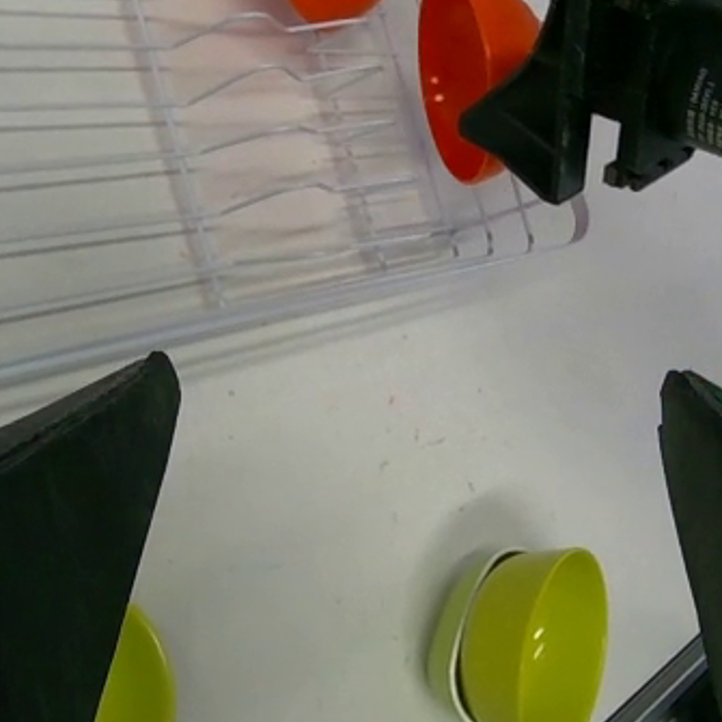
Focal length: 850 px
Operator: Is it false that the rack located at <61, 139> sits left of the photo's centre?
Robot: no
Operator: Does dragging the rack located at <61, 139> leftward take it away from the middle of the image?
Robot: yes
